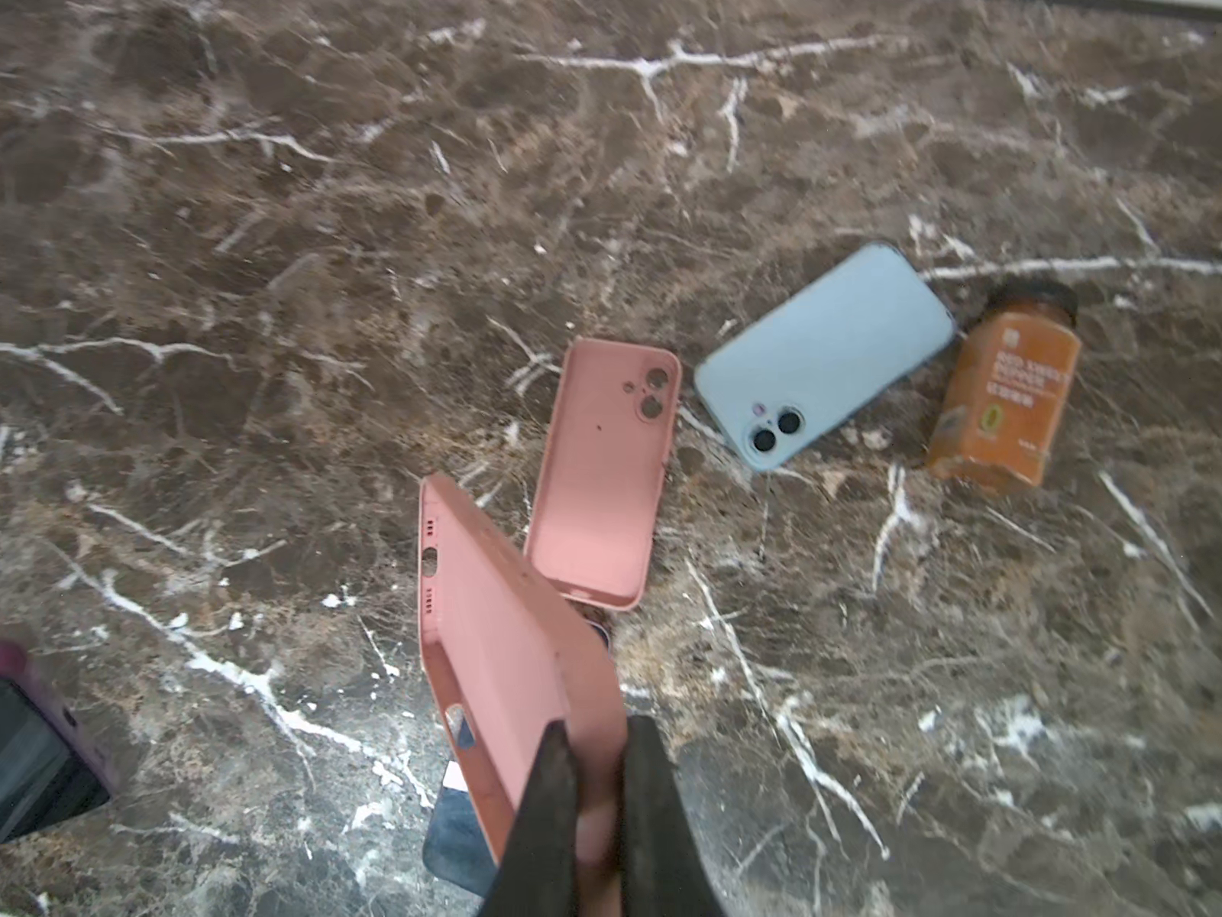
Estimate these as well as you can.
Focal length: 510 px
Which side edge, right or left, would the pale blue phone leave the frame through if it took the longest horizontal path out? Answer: left
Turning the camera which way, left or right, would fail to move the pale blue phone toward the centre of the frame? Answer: left
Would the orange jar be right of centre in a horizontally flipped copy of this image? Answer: no
